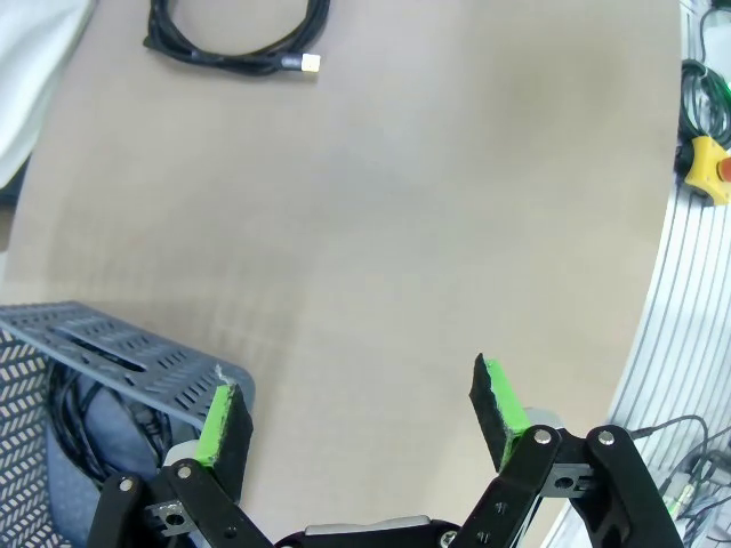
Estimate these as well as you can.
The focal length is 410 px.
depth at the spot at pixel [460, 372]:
0.321 m.
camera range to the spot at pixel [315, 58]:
0.283 m.
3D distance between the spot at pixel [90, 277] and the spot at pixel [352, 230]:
0.231 m.
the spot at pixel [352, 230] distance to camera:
0.311 m.
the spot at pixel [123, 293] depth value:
0.306 m.
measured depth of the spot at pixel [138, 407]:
0.309 m.
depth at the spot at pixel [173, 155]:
0.301 m.
